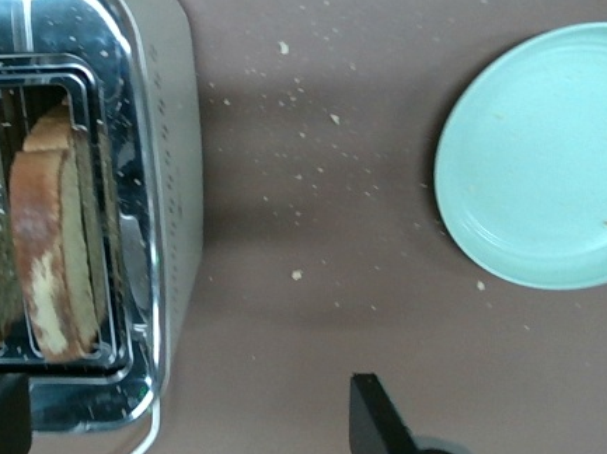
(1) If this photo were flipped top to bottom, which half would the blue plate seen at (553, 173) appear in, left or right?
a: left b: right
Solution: b: right
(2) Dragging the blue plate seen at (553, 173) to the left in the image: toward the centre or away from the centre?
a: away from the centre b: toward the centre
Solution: b: toward the centre
